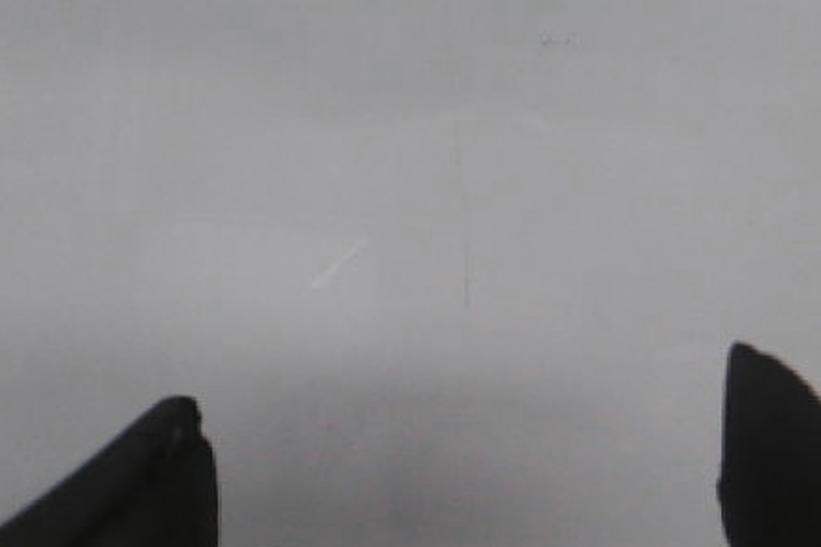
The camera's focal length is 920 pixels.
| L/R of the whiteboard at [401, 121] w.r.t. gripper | Left |
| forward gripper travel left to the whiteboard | 0.195m |
